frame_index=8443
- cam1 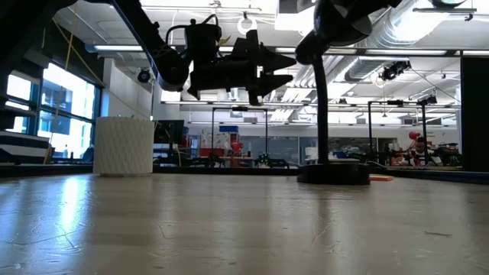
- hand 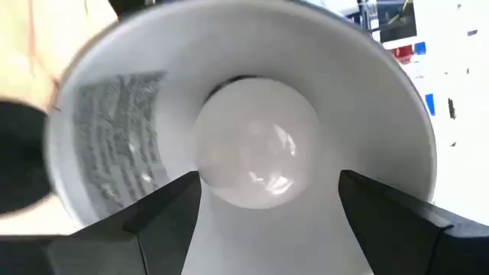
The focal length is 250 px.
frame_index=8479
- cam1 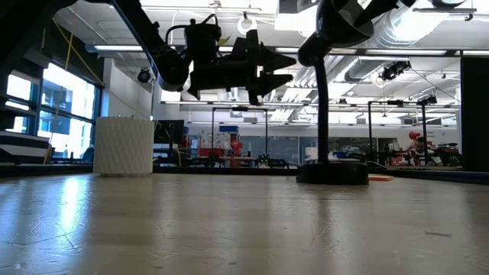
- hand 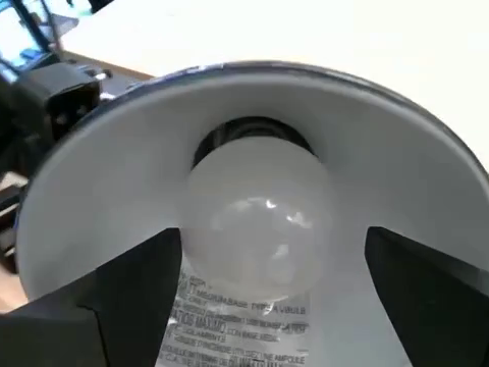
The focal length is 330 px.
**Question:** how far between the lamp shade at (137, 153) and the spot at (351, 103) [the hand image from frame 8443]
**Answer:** 10.3 cm

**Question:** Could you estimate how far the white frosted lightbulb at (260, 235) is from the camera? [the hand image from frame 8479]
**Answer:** 12.0 cm

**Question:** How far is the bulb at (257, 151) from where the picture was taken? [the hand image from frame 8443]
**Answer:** 12.1 cm

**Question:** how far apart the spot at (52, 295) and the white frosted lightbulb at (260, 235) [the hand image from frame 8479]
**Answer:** 7.1 cm

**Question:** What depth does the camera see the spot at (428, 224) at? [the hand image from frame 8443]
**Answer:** 6.1 cm

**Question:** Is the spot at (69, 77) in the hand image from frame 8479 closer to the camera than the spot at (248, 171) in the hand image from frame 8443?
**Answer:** nope

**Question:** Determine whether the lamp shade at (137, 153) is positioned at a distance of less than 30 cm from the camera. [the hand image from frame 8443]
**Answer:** yep

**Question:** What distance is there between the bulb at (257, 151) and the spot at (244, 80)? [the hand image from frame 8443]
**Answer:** 3.7 cm

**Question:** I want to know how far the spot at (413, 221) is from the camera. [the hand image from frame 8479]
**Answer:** 11.4 cm

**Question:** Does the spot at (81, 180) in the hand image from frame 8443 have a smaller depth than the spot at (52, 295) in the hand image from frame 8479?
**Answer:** nope

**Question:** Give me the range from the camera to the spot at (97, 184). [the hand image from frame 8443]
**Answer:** 10.6 cm

